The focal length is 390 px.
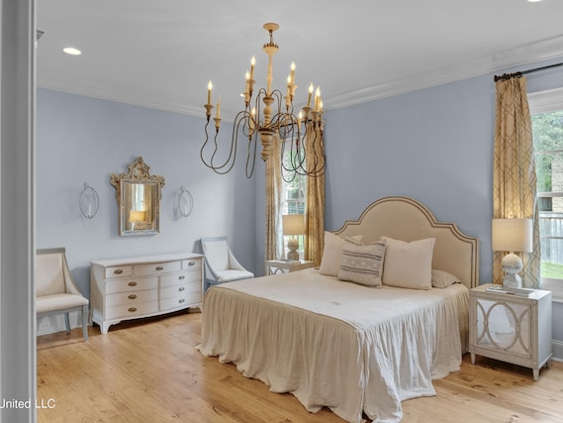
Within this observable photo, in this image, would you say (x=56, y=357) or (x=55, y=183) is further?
(x=55, y=183)

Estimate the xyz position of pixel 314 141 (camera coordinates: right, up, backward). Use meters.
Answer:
(0.40, 0.85, -4.79)

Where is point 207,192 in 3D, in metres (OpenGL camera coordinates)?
(-1.06, 0.27, -5.65)

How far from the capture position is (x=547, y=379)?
3.01 meters

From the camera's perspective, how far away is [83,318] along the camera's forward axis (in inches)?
156

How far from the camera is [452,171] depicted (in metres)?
3.96

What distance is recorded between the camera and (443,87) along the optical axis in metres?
4.01

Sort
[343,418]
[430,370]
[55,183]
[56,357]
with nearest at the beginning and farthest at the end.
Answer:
[343,418]
[430,370]
[56,357]
[55,183]

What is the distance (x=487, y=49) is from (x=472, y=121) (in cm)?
67

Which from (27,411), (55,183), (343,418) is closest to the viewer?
(27,411)

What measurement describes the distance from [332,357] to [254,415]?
0.62 m

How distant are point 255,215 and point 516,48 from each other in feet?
13.2

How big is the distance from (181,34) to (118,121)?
2.03m

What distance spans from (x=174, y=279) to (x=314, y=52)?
302 centimetres

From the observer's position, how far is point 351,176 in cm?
483

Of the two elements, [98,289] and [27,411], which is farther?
[98,289]

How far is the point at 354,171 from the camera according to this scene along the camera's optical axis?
480 centimetres

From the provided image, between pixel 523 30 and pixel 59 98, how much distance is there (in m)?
4.50

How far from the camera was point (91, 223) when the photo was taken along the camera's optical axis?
458 centimetres

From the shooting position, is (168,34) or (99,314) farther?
(99,314)

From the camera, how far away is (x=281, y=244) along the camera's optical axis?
230 inches

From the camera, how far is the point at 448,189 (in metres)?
3.99

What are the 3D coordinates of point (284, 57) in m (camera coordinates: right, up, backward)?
(0.03, 1.41, -3.63)
